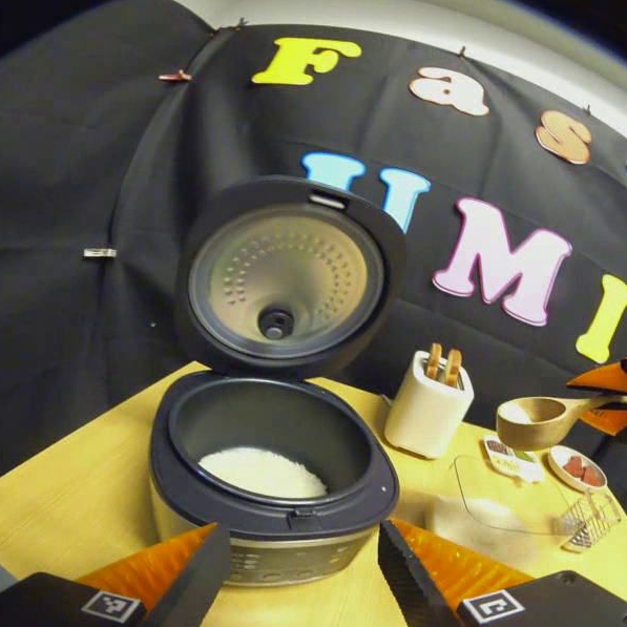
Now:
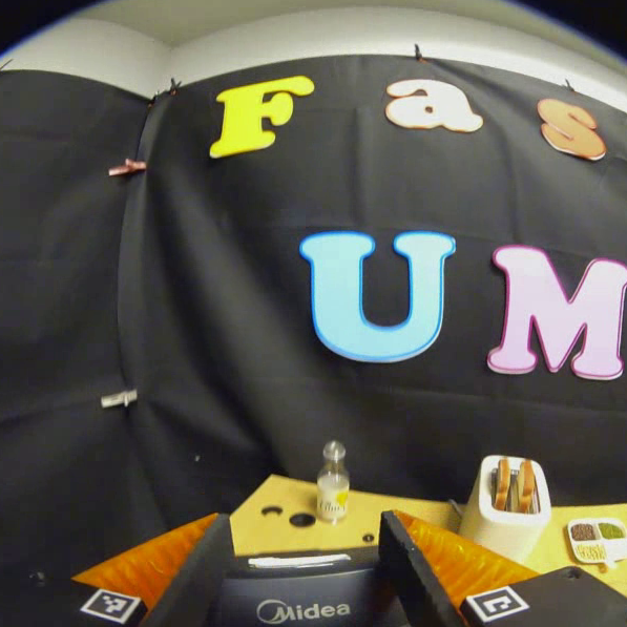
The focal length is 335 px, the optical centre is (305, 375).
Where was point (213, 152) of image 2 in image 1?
[255, 79]
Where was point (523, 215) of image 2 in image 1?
[491, 181]
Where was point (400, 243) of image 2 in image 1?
[386, 174]
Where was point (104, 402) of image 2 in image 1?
[86, 253]
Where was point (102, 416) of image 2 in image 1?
[80, 264]
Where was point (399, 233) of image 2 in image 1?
[387, 167]
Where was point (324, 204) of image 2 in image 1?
[333, 133]
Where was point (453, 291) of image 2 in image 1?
[418, 218]
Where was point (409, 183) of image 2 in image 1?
[408, 135]
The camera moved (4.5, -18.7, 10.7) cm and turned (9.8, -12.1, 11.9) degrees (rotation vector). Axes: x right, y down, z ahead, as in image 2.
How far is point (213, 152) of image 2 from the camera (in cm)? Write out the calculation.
Same point in image 1: (255, 79)
Lens distortion: too large to triangulate
Depth ~ 68.3 cm
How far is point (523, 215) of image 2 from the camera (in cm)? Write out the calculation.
Same point in image 1: (491, 181)
Lens distortion: too large to triangulate
Depth ~ 51.8 cm
